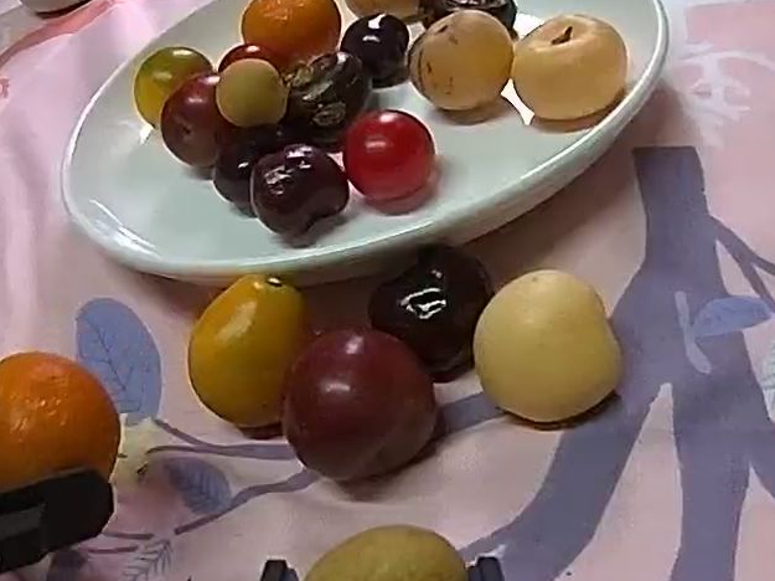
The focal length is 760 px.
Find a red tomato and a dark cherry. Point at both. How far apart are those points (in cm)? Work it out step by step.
Red tomato: pixel (385, 153), depth ≈ 24.4 cm
Dark cherry: pixel (295, 186), depth ≈ 24.8 cm
Offset in the image plane ≈ 3.2 cm
Depth offset = 24.8 − 24.4 = 0.4 cm
Total distance = √(offset in the image plane² + depth offset²) = √(3.2² + 0.4²) = 3.2 cm
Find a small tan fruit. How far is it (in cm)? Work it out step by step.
Pixel: (543, 349)
Edge pixels: (515, 279), (572, 418)
Apparent span = √((572 − 515)² + (418 − 279)²) = 150 px
Real span ≈ 3.8 cm
Distance = focal length × real span ÷ apparent span = 760 × 3.8 ÷ 150 = 19.3 cm
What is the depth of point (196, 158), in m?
0.293
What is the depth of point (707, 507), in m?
0.174
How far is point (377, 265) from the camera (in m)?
0.226
